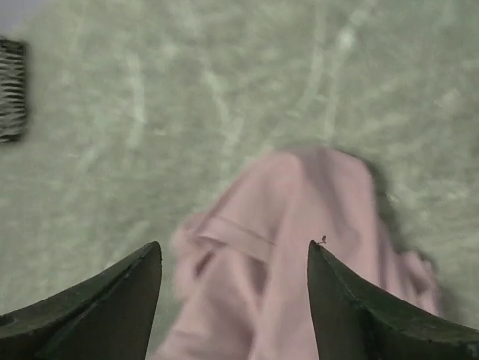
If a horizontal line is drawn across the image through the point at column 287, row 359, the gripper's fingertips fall above it.
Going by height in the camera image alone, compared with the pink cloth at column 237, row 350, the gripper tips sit higher.
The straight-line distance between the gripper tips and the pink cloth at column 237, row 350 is 19.3 centimeters.
